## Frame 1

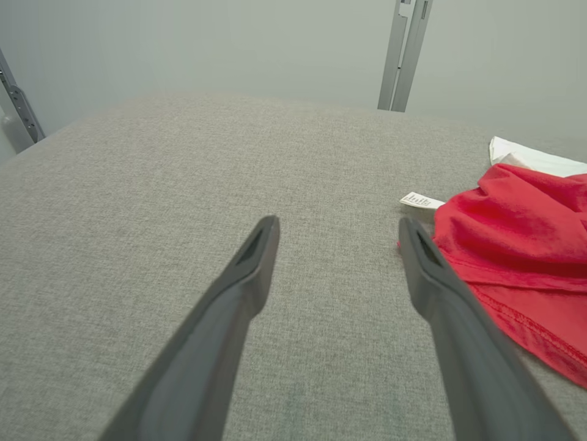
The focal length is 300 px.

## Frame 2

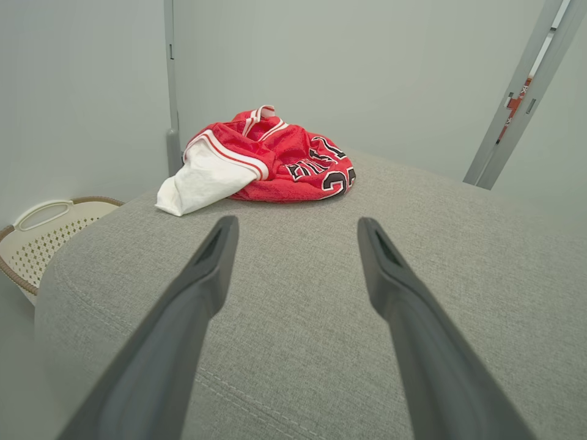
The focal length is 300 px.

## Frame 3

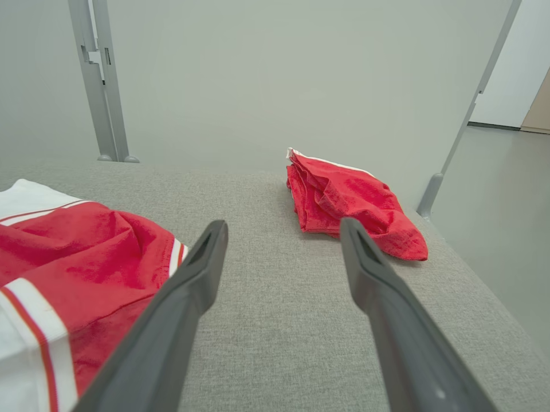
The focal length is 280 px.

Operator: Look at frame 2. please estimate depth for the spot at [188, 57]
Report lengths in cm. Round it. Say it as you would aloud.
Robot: ninety-seven centimetres
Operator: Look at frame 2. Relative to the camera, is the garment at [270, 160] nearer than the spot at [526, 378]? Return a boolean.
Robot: false
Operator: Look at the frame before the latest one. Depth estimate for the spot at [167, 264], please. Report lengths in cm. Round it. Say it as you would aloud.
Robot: twenty-seven centimetres
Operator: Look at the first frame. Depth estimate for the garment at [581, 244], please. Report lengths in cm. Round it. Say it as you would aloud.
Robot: seventeen centimetres
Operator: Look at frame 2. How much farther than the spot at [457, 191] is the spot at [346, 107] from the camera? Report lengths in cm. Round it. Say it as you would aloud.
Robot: thirty-nine centimetres
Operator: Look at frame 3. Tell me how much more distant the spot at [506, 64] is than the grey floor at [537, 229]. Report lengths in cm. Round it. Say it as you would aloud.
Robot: one hundred thirty-seven centimetres
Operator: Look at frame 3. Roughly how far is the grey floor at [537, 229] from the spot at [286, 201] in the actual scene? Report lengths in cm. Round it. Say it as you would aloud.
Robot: two hundred three centimetres
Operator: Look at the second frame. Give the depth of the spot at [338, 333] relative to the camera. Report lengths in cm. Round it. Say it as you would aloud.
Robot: twenty-four centimetres
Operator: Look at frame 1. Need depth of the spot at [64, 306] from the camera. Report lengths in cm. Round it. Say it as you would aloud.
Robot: twenty centimetres
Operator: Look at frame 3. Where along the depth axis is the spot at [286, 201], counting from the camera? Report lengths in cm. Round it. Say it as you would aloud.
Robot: thirty-nine centimetres
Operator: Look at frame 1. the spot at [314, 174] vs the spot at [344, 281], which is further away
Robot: the spot at [314, 174]
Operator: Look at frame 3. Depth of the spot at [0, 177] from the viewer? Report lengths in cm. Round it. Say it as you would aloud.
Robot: thirty-five centimetres
